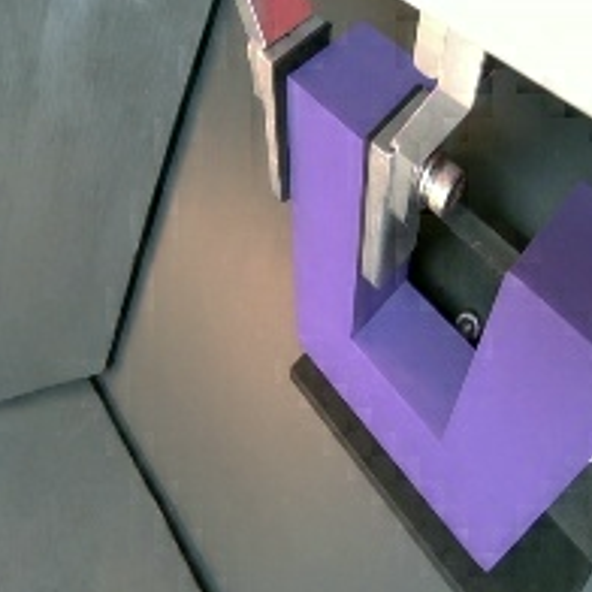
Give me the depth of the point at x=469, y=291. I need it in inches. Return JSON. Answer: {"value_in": 7.3}
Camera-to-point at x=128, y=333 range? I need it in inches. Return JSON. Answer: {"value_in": 13.3}
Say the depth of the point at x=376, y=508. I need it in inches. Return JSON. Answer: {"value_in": 8.7}
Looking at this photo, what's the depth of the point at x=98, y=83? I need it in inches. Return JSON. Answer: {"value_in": 11.0}
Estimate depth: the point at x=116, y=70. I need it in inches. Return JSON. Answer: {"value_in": 11.0}
